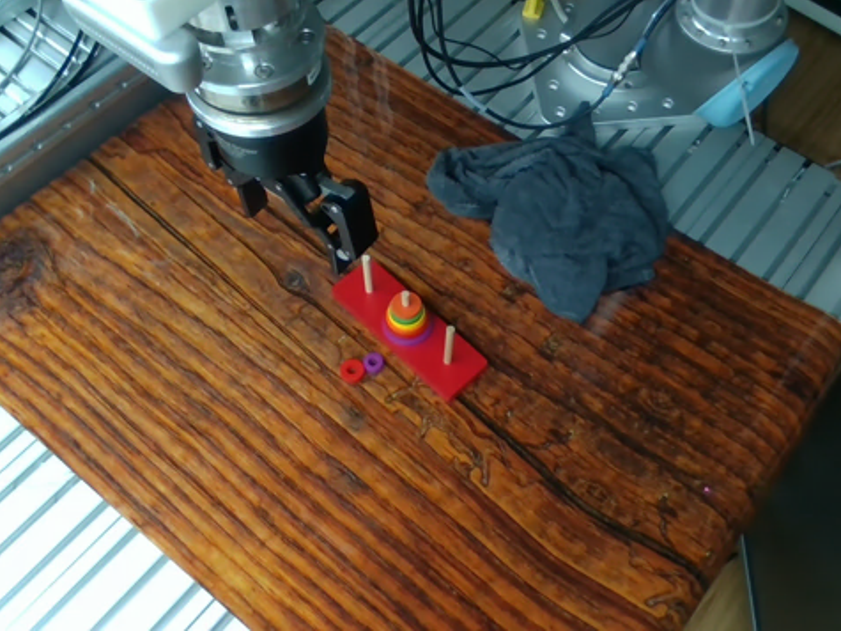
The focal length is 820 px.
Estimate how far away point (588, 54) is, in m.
0.992
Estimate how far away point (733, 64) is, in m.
0.842
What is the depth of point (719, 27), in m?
0.815
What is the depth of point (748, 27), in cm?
80.6
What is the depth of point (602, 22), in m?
0.941
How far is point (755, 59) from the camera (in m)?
0.838
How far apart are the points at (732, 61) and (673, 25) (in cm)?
7.9
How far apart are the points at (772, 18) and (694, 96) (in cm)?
11.6
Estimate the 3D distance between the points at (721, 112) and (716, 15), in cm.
11.0
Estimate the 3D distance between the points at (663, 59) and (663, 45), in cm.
1.5
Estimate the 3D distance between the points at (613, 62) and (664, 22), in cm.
10.2
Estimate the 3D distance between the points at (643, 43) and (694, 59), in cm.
7.6
